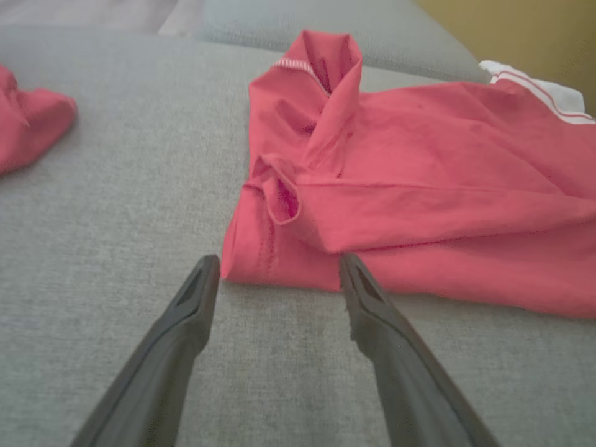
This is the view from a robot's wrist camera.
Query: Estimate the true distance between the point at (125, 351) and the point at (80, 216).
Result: 3 in
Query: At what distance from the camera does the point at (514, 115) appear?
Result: 11 in
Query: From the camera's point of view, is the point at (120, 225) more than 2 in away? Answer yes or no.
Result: yes
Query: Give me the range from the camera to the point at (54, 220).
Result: 5 in
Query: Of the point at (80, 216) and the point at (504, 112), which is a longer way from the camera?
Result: the point at (504, 112)
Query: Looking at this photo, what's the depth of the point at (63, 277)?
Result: 5 in
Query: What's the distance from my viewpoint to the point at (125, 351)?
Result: 4 in
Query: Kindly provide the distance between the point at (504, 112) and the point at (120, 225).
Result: 12 in
